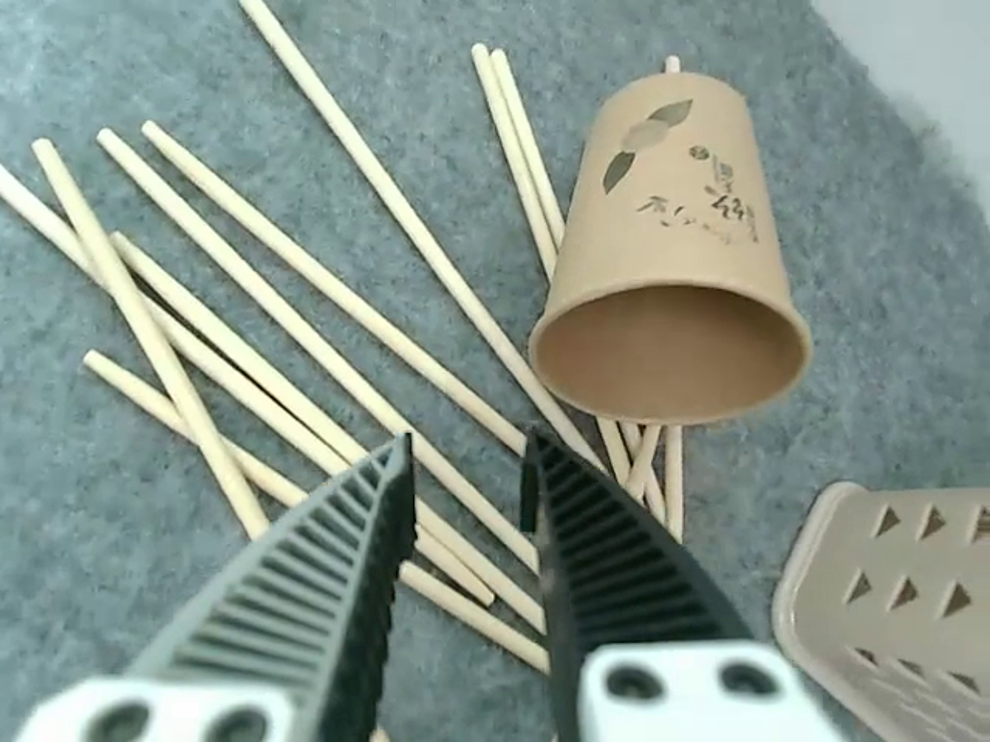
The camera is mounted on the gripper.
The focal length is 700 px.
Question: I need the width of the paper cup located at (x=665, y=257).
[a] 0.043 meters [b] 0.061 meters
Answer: b

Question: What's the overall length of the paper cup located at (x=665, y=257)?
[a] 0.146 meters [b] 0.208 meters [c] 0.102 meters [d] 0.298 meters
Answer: c

